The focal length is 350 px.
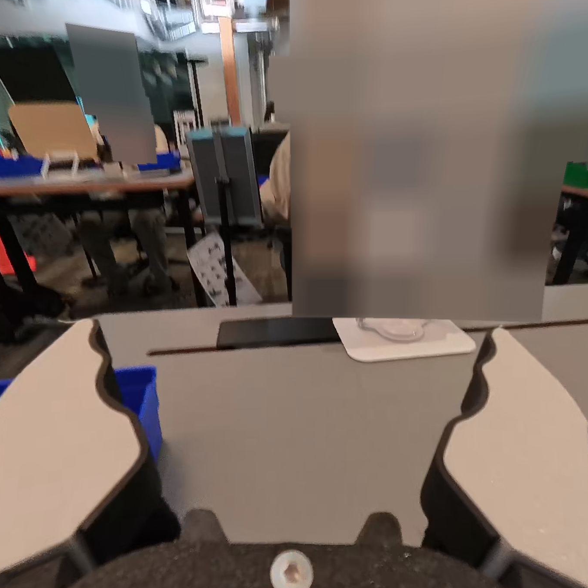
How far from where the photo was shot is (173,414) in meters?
0.456

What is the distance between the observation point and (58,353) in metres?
0.095

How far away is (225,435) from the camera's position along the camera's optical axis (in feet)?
1.376

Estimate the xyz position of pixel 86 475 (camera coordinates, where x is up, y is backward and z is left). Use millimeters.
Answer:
(-35, -62, 39)

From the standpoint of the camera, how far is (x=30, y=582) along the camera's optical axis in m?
0.047

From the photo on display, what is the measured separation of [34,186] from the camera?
1.653 m

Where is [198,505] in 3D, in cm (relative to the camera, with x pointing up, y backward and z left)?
(-21.9, -33.3, 9.8)

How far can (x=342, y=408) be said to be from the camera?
1.507 feet

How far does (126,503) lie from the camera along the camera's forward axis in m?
0.060

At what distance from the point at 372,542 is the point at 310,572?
0.038 feet

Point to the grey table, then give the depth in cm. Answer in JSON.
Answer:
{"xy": [285, 436], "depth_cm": 41.7}

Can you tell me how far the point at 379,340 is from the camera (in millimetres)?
613
